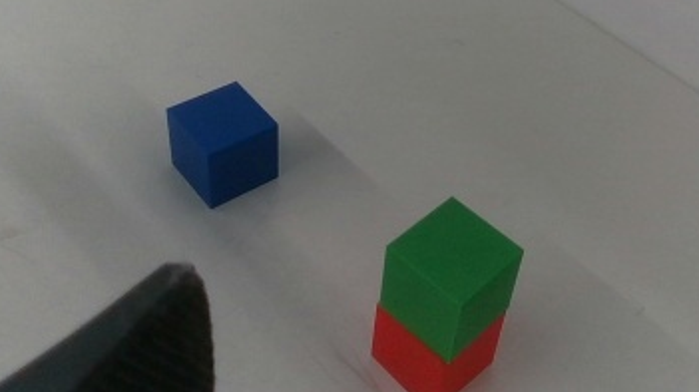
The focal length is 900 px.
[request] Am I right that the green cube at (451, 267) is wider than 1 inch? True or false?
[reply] true
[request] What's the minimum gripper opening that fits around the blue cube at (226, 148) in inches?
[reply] ~2.8 inches
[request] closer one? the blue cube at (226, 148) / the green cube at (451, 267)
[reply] the green cube
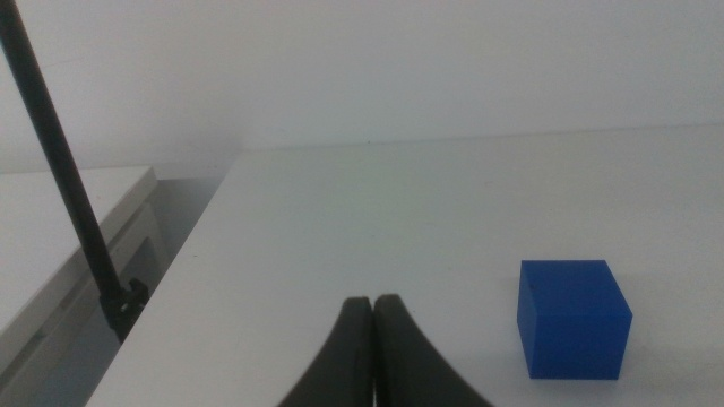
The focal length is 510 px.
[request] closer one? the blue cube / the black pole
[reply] the blue cube
